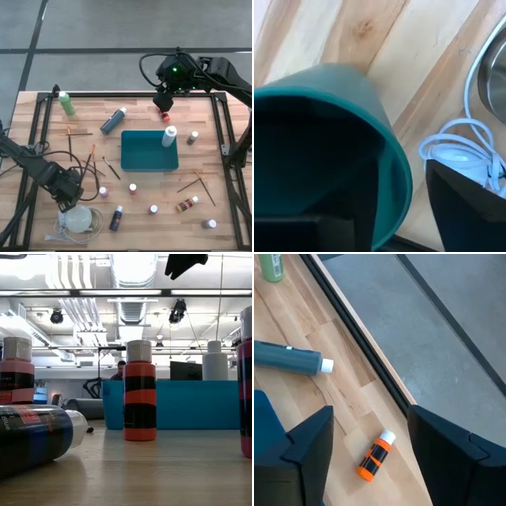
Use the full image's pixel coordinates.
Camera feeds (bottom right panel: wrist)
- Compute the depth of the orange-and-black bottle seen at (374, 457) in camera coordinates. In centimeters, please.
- 41.9 cm
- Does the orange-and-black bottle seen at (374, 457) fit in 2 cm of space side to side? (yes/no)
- No
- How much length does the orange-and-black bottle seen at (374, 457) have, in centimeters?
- 9.9 cm
